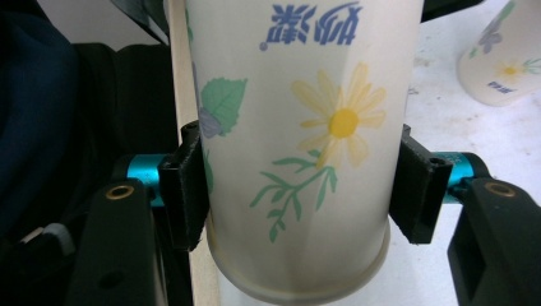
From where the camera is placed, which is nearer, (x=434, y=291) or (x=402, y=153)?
(x=402, y=153)

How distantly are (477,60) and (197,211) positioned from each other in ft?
0.731

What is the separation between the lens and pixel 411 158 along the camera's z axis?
8.1cm

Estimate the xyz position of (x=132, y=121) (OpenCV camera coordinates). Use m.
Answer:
(-0.147, -0.033, 0.294)

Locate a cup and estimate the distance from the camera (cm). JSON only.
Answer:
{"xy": [300, 128], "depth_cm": 6.4}

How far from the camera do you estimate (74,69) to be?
272 millimetres

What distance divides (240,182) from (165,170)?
0.070 ft

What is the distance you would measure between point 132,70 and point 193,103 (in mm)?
158

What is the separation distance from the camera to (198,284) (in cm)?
16.0

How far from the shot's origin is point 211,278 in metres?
0.161

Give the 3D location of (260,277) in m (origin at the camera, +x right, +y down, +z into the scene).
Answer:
(-0.003, 0.037, 0.081)

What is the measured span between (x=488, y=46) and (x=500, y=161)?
0.267ft

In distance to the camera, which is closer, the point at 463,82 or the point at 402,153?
the point at 402,153

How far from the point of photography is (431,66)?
0.730 ft

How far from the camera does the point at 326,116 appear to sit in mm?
63

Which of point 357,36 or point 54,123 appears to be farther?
point 54,123

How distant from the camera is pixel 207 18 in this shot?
6.1 centimetres

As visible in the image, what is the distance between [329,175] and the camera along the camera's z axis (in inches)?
2.71
